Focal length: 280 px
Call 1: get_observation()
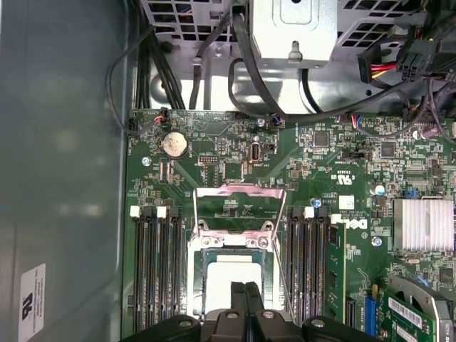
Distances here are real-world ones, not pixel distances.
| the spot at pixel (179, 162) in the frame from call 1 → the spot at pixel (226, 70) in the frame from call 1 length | 9.4cm |
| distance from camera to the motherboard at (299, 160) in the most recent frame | 23.8cm |
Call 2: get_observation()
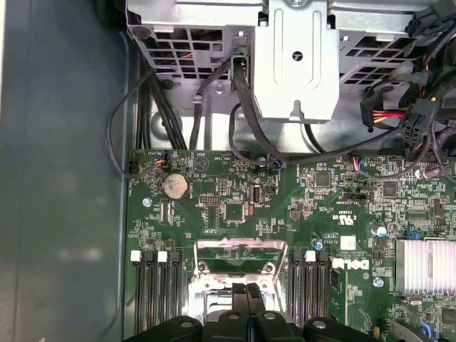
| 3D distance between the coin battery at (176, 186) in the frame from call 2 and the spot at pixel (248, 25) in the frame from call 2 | 12.8cm |
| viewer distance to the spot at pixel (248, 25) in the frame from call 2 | 15.9cm |
